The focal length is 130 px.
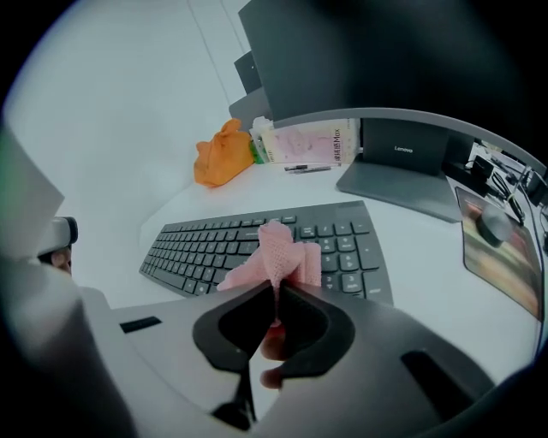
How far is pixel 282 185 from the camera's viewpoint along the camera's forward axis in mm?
289

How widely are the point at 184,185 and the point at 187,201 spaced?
26.3 centimetres

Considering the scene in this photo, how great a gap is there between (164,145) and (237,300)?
2.567ft

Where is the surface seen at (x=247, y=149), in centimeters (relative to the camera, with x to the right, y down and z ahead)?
(-10.4, -25.6, 44.7)

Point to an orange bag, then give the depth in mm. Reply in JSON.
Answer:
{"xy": [223, 154], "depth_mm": 392}

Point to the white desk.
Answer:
(428, 256)

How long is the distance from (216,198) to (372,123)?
418 mm

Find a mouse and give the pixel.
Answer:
[491,225]

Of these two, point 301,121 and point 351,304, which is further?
point 301,121

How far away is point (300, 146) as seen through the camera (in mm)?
321

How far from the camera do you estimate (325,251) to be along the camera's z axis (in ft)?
0.391

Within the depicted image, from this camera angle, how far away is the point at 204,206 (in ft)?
1.110

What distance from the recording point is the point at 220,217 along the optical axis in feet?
0.691

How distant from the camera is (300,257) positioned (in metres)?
0.103

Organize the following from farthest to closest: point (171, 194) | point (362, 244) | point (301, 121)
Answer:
point (171, 194), point (301, 121), point (362, 244)

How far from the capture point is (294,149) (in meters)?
0.338

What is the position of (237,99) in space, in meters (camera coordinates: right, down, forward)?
(-0.261, -0.810, 0.687)

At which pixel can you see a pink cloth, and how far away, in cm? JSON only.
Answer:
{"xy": [276, 256], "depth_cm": 10.2}

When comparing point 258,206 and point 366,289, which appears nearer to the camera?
point 366,289

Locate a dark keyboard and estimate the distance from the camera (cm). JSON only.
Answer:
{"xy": [205, 249], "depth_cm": 17.3}

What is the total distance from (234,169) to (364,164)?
38.9 cm

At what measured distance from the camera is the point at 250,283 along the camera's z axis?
0.096 metres

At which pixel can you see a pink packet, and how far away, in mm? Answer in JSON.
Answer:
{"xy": [307, 143], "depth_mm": 301}
